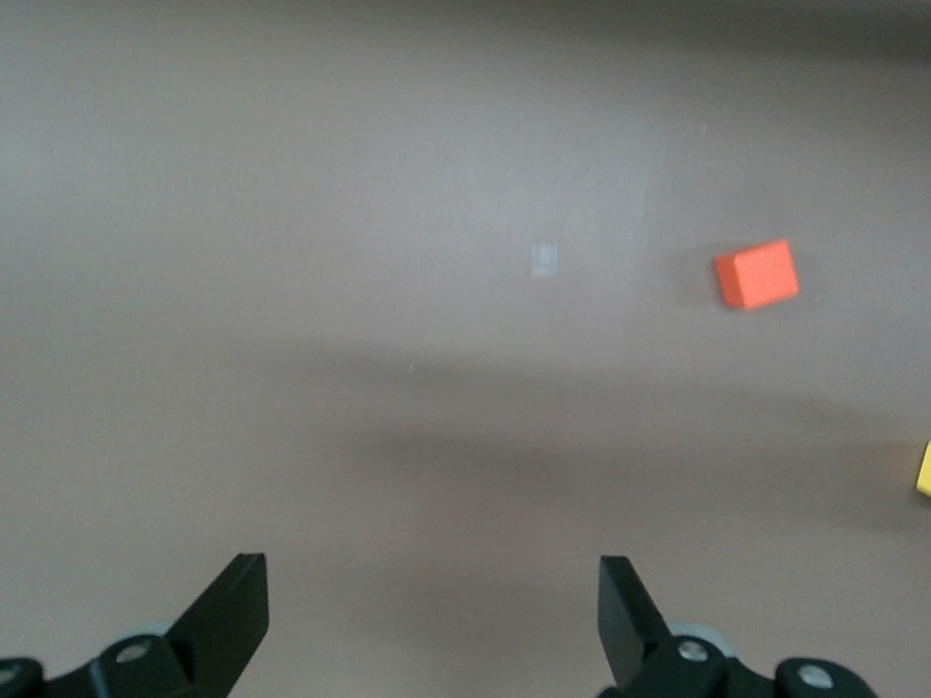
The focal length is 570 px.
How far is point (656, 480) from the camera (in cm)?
58.7
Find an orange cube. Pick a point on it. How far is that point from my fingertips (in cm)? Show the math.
Where the fingertips would meet: at (434, 568), depth ≈ 16.4 cm
Orange cube: at (758, 277), depth ≈ 51.0 cm
Forward = object depth − fingertip depth = 51.0 − 16.4 = 34.6 cm
Right of the fingertips ≈ 27.3 cm
Down from the fingertips ≈ -13.4 cm
Straight-line distance = √(forward² + right² + down²) = √(34.6² + 27.3² + (-13.4)²) = 46.1 cm
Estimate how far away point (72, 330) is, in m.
0.59
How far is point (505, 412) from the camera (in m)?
0.58
